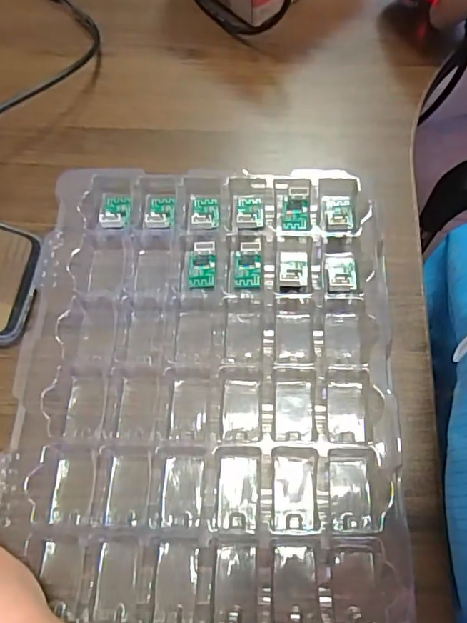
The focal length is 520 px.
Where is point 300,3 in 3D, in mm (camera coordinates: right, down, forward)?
(57, -253, 455)

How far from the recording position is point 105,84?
42.6 cm

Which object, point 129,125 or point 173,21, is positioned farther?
point 173,21

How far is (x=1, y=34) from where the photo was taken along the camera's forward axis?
452 mm

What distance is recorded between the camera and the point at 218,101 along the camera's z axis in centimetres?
41.2

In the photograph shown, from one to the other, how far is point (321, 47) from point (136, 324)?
27.8 cm

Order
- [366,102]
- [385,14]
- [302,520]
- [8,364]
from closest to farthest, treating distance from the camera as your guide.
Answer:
[302,520] < [8,364] < [366,102] < [385,14]

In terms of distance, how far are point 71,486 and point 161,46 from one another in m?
0.35

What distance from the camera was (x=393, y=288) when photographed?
32.9 centimetres

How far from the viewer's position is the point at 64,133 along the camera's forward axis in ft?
1.31

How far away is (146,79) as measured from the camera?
0.42 metres

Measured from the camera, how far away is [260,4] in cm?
43.1

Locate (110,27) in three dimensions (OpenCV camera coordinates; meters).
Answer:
(-0.099, -0.229, 0.452)

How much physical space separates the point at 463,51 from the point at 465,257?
0.25m

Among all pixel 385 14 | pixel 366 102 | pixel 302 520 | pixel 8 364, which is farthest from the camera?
pixel 385 14

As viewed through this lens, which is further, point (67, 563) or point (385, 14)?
point (385, 14)

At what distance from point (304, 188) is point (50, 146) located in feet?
0.62

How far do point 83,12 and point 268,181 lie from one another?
0.780ft

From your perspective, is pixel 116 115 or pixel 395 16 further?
pixel 395 16

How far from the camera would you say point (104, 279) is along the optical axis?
0.34 m

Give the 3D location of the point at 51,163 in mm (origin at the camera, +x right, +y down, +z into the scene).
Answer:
(-129, -103, 389)

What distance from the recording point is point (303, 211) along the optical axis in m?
0.35

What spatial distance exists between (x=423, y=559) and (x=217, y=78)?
0.37 meters
